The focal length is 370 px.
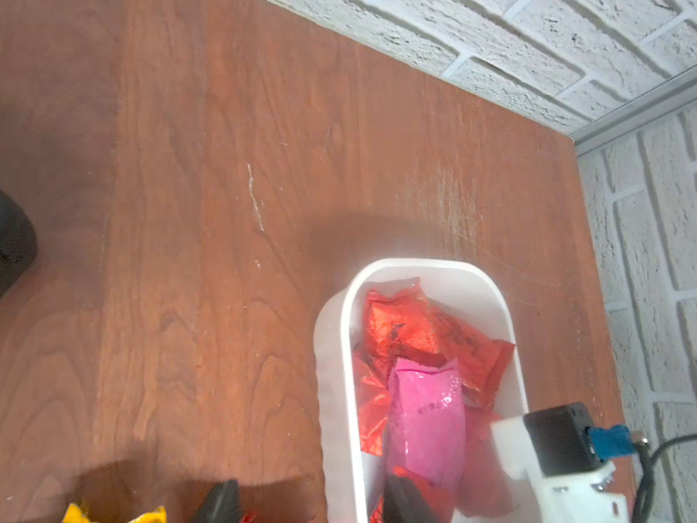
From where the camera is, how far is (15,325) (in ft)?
0.648

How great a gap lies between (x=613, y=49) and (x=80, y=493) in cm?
65.3

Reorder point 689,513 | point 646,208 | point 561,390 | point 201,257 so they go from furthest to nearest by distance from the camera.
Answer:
point 646,208 > point 689,513 > point 561,390 > point 201,257

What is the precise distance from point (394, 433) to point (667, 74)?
1.865 feet

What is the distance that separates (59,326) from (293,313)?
0.503ft

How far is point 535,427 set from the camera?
0.747ft

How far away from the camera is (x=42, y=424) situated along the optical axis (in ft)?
0.634

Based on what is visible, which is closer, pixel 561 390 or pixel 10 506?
pixel 10 506

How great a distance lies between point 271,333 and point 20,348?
0.152m

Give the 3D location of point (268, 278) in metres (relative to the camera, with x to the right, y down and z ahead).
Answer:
(-0.063, 0.013, 0.286)

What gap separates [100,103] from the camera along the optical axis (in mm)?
255

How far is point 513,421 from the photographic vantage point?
0.240m

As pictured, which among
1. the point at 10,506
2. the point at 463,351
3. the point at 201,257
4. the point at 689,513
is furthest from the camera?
the point at 689,513

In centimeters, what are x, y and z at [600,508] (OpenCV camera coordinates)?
(13.4, 12.4, 20.8)

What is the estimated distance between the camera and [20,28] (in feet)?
0.786

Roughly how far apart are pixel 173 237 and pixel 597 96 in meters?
0.583

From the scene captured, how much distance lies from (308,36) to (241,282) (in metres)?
0.249

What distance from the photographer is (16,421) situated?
0.615 feet

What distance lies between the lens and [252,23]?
346 millimetres

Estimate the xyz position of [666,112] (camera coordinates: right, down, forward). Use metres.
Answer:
(0.421, -0.184, 0.550)

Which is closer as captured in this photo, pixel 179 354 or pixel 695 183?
pixel 179 354

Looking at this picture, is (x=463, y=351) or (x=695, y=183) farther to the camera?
(x=695, y=183)

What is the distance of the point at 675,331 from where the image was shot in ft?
1.709
